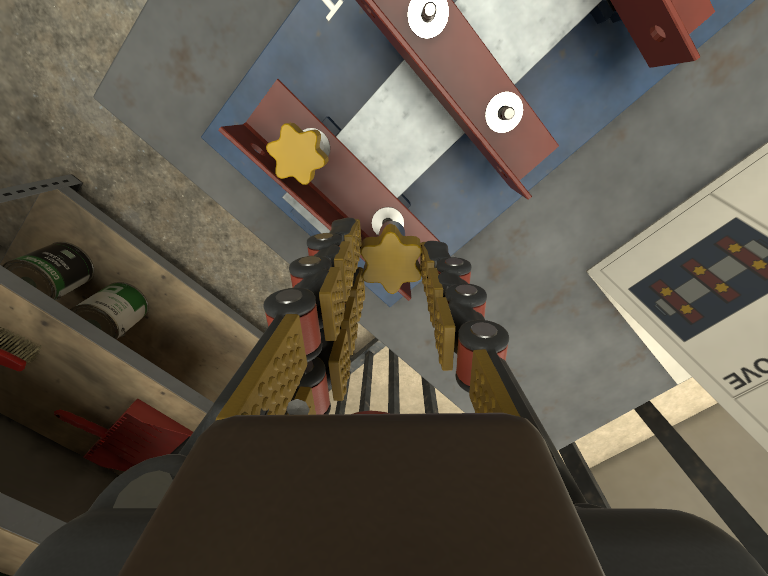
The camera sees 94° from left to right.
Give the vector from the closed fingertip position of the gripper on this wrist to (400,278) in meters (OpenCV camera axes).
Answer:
(0.005, 0.001, 0.013)

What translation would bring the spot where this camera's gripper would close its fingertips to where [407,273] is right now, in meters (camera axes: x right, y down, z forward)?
(0.008, -0.001, 0.012)

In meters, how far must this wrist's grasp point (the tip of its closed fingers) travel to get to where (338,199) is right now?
0.118

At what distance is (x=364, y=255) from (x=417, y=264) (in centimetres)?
2.8

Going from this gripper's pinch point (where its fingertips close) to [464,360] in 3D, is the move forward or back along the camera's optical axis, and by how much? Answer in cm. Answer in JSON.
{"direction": "back", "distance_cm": 6.0}

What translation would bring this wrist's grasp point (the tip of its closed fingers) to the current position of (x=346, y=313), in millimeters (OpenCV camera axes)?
(-19, 16, -21)

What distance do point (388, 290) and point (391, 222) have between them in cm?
5.0

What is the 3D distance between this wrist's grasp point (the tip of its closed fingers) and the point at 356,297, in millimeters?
19

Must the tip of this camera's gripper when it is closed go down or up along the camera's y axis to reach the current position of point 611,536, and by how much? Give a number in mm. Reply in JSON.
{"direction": "down", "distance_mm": 35}

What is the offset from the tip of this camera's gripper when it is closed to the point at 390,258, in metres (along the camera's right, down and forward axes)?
(0.000, -0.009, 0.008)

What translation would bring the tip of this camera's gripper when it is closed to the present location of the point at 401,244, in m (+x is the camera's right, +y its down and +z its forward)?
(0.005, -0.015, 0.005)

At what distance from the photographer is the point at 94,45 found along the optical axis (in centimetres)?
100.1

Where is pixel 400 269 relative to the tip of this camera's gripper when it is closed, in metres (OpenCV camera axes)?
(0.005, -0.003, 0.011)

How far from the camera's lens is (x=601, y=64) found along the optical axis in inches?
10.39

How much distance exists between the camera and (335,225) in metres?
0.168

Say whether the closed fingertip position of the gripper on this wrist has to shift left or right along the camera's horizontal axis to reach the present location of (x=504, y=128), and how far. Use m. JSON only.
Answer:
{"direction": "right", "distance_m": 0.076}

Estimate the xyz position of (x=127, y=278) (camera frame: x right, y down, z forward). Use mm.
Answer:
(-860, -32, 1211)

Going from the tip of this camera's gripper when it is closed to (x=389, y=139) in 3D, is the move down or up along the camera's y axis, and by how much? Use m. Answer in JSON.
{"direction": "up", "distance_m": 0.096}

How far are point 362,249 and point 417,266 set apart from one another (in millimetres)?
29

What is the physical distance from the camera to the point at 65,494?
981 millimetres
